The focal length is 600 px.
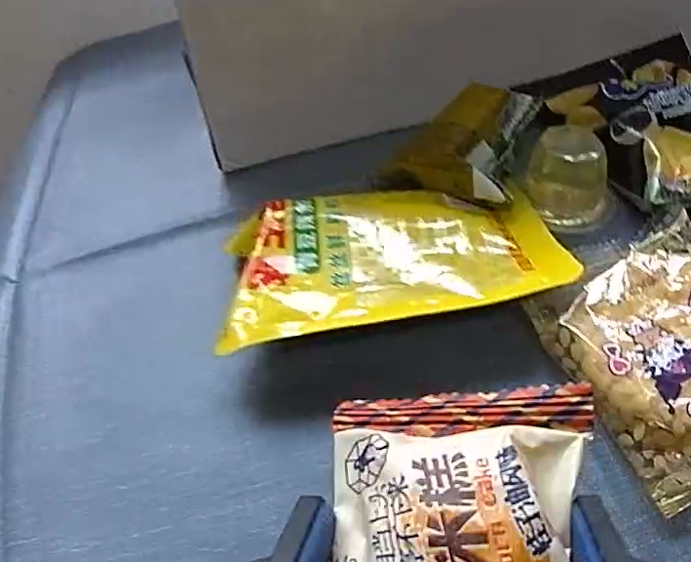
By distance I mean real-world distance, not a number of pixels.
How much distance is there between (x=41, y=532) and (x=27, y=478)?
23 millimetres

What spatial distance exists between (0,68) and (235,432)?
462 millimetres

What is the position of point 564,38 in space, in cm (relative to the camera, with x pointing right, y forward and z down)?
(10.7, 27.6, -12.8)

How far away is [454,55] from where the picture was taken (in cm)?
27.4

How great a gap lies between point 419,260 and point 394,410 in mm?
87

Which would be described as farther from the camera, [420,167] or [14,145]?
[14,145]

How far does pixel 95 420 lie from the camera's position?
204mm

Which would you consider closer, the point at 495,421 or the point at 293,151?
the point at 495,421

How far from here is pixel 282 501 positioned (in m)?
0.174

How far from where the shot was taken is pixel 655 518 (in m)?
0.151

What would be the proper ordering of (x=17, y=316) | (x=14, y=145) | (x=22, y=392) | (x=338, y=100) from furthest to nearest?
1. (x=14, y=145)
2. (x=338, y=100)
3. (x=17, y=316)
4. (x=22, y=392)

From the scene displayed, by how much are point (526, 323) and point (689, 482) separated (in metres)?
0.081

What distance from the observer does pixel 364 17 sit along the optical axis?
250 millimetres

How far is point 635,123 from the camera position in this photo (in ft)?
0.785

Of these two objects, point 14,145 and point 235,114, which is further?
point 14,145

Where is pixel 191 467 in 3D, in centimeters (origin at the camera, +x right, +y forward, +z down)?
(-5.2, 18.6, 5.9)

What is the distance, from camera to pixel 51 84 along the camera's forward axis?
0.433 meters

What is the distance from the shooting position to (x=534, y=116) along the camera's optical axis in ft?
0.812

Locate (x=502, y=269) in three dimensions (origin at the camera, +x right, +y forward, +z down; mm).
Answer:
(54, 202, -4)

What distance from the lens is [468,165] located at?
23.2cm

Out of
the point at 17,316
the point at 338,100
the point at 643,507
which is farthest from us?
the point at 338,100

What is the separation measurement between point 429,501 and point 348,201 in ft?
0.478

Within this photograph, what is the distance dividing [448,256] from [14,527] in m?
0.185
